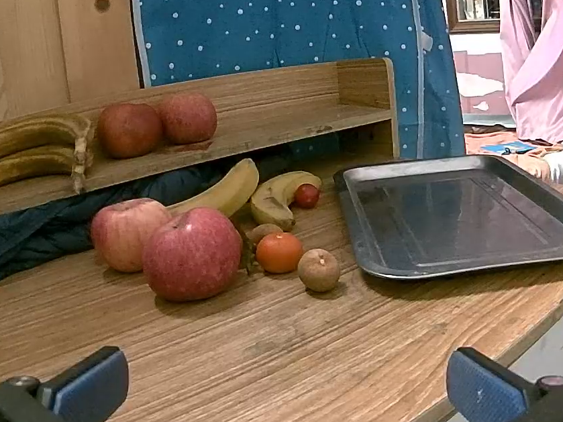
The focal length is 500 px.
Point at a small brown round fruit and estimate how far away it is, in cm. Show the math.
Pixel: (317, 268)
Edges: (309, 250), (329, 292)
Size in the image = √((329 − 309)² + (292 − 250)²) = 47 px
Physical size ≈ 3.0 cm
Distance from the camera = focal length × physical size ÷ size in the image = 500 × 3.0 ÷ 47 = 31.9 cm
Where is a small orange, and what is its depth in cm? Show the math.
Pixel: (278, 251)
Edges: (280, 233), (280, 274)
Size in the image = 274 − 233 = 41 px
Physical size ≈ 2.9 cm
Distance from the camera = focal length × physical size ÷ size in the image = 500 × 2.9 ÷ 41 = 35.4 cm
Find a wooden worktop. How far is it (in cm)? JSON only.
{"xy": [282, 370], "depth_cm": 24.7}
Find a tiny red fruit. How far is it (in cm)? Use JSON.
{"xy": [306, 195], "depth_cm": 49.0}
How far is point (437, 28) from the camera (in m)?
0.716
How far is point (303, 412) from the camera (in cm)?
21.4
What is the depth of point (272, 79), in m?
0.650
